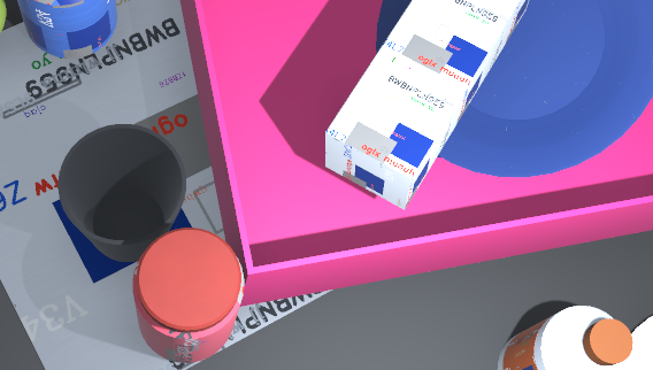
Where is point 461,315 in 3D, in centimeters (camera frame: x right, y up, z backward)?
(10.9, -10.5, -88.5)

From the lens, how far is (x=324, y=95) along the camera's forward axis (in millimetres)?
921

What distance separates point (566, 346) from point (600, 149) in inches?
6.48

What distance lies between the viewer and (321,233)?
0.886 meters

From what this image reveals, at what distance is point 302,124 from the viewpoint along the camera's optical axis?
911 mm

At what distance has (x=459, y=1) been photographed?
2.668 ft

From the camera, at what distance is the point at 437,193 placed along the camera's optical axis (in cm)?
90.9

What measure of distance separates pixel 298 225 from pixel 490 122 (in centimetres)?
17.5

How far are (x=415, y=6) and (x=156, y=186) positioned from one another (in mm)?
241

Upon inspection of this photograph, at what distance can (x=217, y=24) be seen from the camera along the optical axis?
927mm

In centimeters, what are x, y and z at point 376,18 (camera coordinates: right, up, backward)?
(4.3, 14.4, -94.8)

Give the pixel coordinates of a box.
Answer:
(429, 68)

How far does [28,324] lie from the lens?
0.838m

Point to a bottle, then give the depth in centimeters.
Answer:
(566, 360), 75.6 centimeters

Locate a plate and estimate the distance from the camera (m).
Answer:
[560, 40], 0.873 m

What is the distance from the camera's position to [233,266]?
726 mm

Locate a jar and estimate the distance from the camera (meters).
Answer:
[187, 294], 0.716 meters
